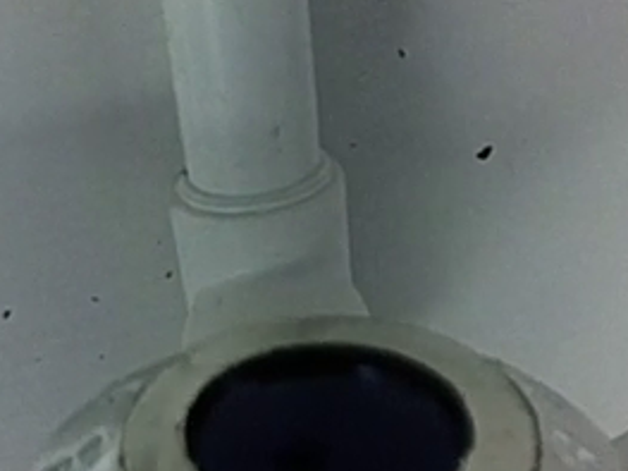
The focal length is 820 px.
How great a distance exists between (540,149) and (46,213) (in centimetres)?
12.9

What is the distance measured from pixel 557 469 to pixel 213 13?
0.293 ft

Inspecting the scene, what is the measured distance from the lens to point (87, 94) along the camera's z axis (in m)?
0.150

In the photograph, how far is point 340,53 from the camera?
6.85 inches

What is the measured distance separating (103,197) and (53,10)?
0.039 m

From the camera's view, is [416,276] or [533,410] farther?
[416,276]

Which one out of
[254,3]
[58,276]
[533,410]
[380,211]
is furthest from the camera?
[380,211]

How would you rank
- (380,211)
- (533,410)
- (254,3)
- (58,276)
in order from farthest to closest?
(380,211) → (58,276) → (254,3) → (533,410)

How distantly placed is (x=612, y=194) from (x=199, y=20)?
5.99 inches

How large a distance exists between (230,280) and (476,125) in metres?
0.083

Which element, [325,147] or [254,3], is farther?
[325,147]

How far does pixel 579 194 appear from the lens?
0.229 metres

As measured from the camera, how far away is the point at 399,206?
198 mm

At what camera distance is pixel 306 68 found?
14.2 cm

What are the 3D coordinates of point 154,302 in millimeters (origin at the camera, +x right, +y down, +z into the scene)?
(-35, 14, 175)

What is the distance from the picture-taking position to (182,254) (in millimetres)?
155

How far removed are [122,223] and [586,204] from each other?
0.137 m

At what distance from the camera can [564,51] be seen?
205mm

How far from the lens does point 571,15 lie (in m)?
0.202

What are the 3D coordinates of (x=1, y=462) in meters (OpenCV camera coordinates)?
(-0.070, 0.051, 0.171)

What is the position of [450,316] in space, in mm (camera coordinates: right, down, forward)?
(37, 22, 221)

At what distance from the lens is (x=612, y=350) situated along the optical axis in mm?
268

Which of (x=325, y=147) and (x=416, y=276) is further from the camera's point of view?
(x=416, y=276)
